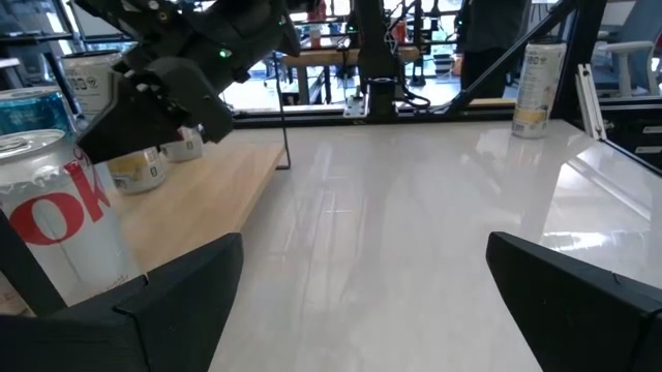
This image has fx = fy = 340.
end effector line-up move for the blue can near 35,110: left by 256 mm, up by 24 mm
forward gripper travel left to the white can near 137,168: 280 mm
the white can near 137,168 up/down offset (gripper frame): down by 56 mm
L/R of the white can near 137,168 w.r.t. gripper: left
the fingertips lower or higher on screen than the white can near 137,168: lower
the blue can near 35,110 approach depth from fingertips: 180 mm
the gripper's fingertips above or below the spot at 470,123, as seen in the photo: below
